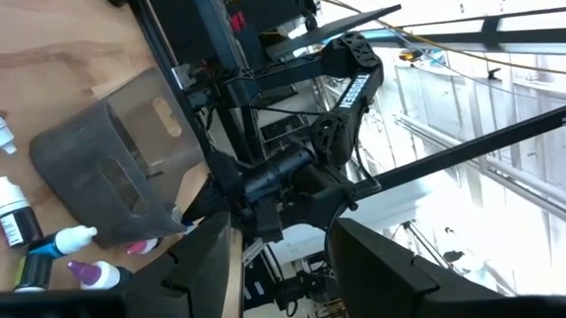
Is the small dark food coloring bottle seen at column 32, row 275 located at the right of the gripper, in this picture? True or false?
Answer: False.
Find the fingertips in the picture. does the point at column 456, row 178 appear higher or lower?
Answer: The point at column 456, row 178 is higher in the picture.
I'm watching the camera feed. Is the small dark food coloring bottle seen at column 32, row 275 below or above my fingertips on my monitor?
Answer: In the photo, the small dark food coloring bottle seen at column 32, row 275 is below the fingertips.
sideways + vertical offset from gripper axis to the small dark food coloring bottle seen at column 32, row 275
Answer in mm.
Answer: The gripper should go 129 mm to the left and 56 mm down.
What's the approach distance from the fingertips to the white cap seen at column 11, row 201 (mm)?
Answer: I'd say 65 mm.
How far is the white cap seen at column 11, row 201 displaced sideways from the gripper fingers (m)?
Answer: My estimate is 0.147 m to the left.
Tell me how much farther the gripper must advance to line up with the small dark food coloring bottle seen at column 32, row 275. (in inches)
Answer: 1.7 in or so.
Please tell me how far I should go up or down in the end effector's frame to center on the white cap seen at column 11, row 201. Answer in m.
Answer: For the arm to point straight at the white cap seen at column 11, row 201, its up/down shift in the tool frame is 0.022 m down.
